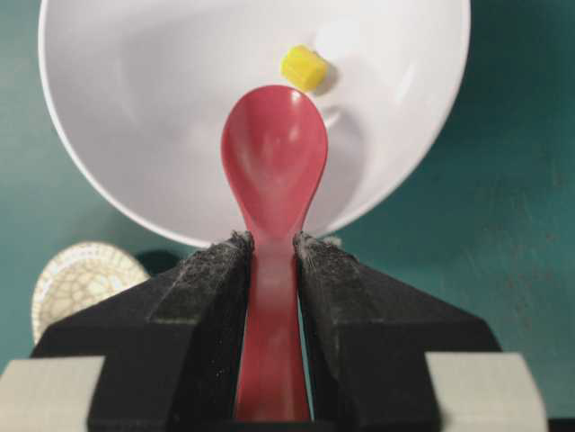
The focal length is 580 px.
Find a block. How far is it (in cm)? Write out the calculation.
Pixel: (305, 67)
Edge pixels: (287, 54), (320, 81)
Size in the image = sqrt((320 - 287)^2 + (81 - 54)^2) = 43 px
Actual size ≈ 1.8 cm
Distance from the camera = focal length * actual size / size in the image = 580 * 1.8 / 43 = 24.3 cm
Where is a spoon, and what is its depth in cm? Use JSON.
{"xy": [274, 162], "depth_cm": 19.9}
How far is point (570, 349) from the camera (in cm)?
24.6
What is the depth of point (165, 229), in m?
0.207
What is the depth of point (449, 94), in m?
0.191
